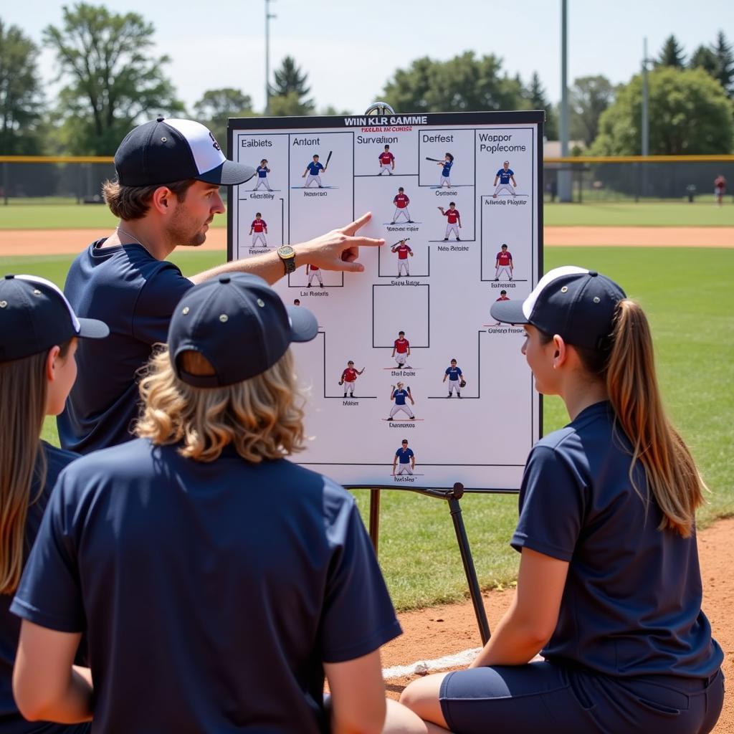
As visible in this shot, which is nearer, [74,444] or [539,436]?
[74,444]

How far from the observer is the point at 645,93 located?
210 ft

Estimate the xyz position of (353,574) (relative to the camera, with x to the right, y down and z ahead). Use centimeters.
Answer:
(-2, 38, 184)

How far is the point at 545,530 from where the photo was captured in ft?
7.82

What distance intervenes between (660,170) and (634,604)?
40.3m

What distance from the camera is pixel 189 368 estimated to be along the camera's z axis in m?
1.89

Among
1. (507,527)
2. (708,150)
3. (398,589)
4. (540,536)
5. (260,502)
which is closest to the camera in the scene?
(260,502)

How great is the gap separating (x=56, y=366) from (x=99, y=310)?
2.68ft

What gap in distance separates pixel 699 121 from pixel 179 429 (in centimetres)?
6975

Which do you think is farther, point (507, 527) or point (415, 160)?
point (507, 527)

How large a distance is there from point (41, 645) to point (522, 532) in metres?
1.13

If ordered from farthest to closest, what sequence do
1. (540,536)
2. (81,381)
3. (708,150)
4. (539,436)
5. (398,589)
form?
(708,150)
(398,589)
(539,436)
(81,381)
(540,536)

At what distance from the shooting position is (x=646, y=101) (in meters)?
65.1

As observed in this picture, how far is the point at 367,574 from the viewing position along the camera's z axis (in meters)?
1.87

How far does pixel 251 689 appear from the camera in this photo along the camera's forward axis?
1853mm

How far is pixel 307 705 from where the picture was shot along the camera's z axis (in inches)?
75.3

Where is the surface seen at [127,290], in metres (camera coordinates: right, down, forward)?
(-0.74, -0.24, 3.09)

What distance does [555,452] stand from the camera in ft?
7.97

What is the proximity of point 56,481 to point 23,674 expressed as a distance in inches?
20.1

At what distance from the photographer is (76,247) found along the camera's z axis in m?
26.0

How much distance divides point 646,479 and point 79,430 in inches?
73.7

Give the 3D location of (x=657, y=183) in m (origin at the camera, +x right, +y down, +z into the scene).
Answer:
(11.84, -7.49, 40.44)

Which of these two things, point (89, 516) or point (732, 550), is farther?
point (732, 550)
